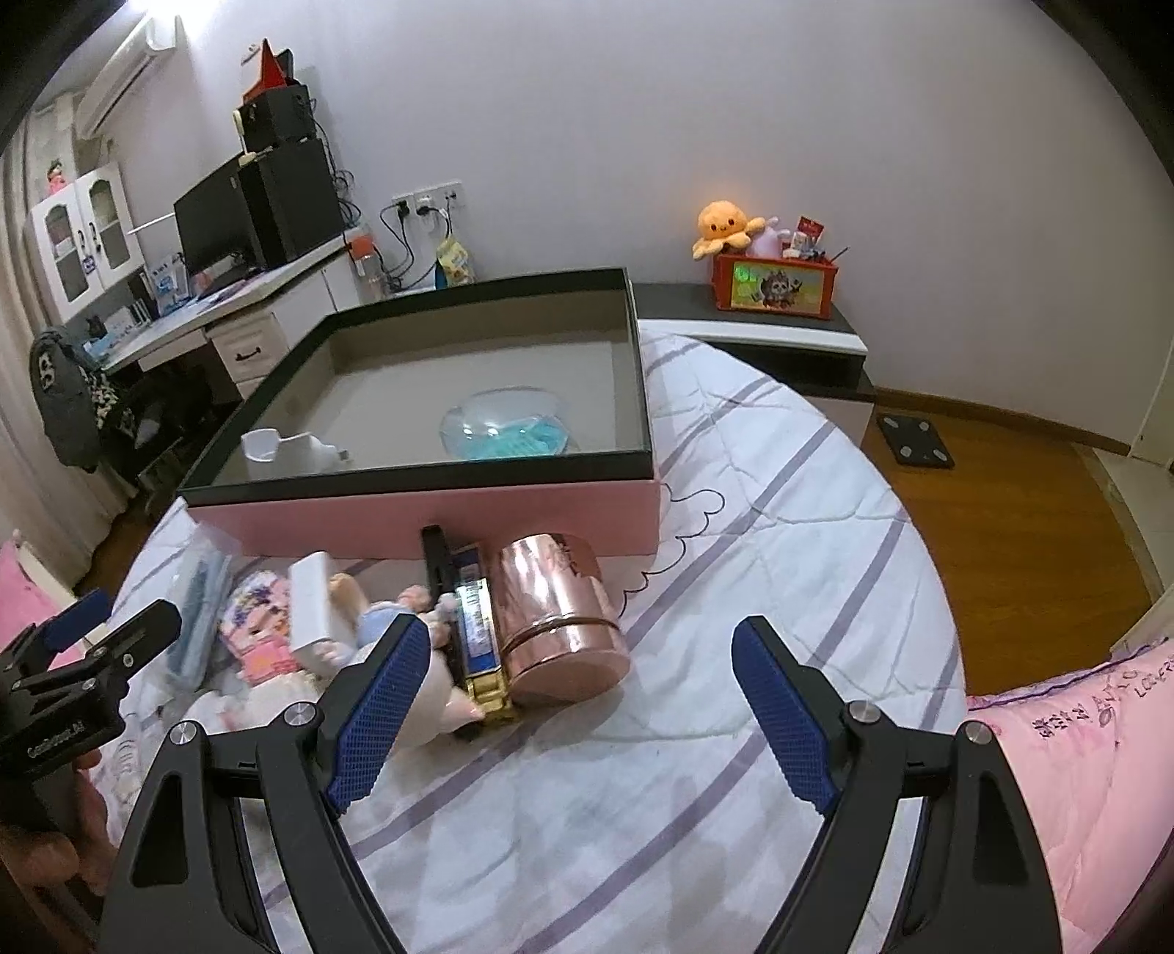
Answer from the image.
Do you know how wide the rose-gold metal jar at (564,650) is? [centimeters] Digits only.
4.0
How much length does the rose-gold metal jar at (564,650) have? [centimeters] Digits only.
6.3
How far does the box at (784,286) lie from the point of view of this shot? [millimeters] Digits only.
987
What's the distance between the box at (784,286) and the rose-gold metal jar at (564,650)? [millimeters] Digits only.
1175
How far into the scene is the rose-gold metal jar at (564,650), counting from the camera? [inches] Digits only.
5.4
